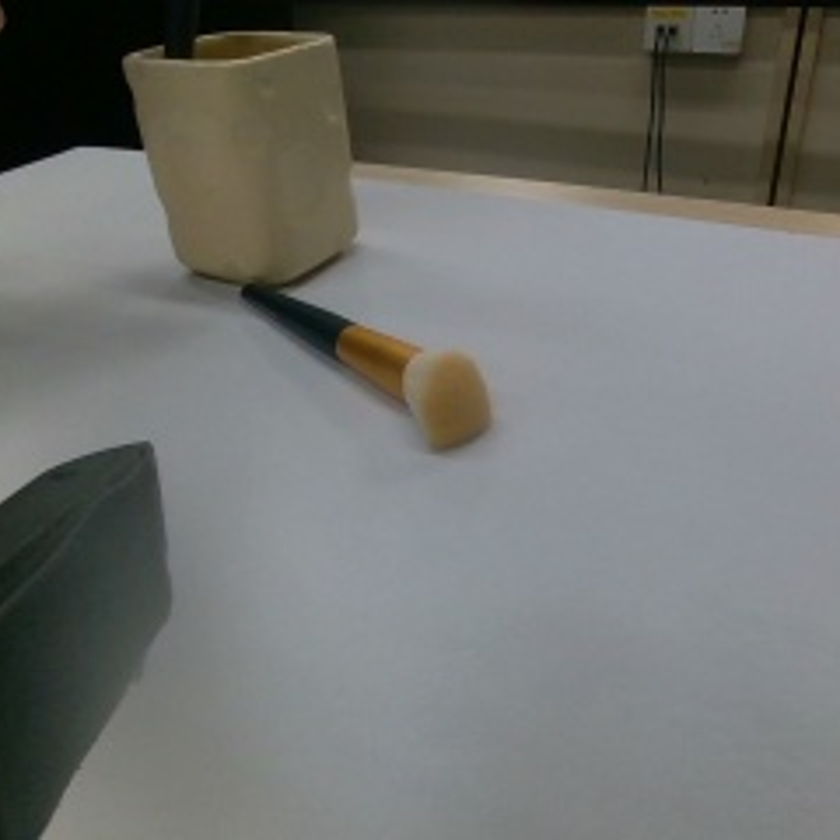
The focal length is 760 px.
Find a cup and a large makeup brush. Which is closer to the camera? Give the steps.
Cup: at (239, 110), depth ≈ 33.3 cm
Large makeup brush: at (432, 376), depth ≈ 26.5 cm
Comparison: 26.5 < 33.3
Closer to the camera: large makeup brush
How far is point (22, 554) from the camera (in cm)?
6.5
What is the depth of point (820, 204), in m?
1.417
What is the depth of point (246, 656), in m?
0.198
